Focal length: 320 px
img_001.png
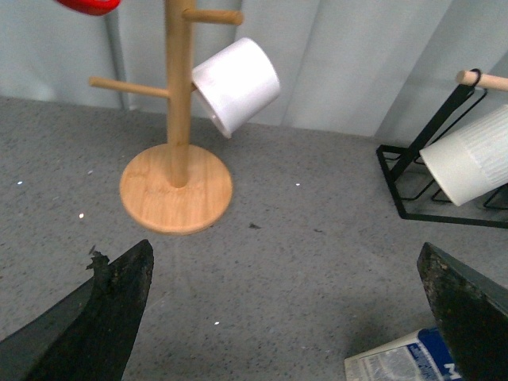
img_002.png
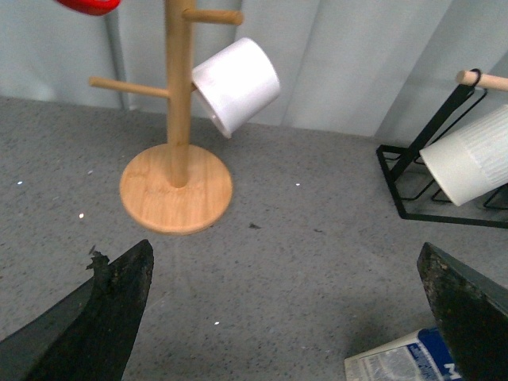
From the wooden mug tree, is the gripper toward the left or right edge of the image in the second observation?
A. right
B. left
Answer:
A.
